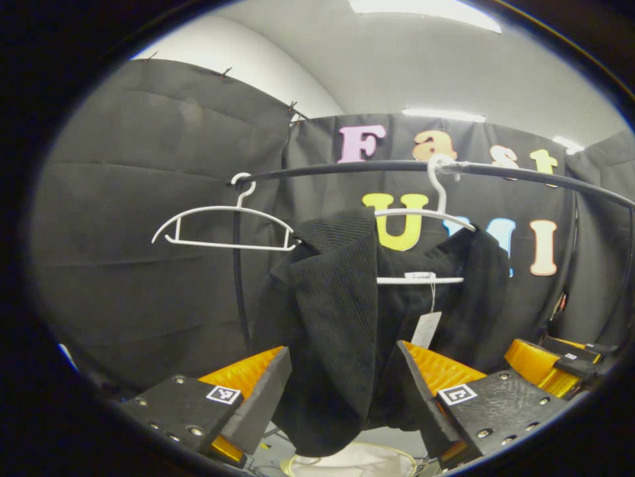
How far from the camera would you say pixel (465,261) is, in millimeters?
283 millimeters.

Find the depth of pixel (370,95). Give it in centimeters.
It's 196.1 centimeters away.

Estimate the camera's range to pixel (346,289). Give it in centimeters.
Its depth is about 19.0 centimeters.

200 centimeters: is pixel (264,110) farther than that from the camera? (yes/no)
No.

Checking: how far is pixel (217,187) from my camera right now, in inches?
I'd say 38.0 inches.

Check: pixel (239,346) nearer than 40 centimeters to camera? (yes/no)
No.

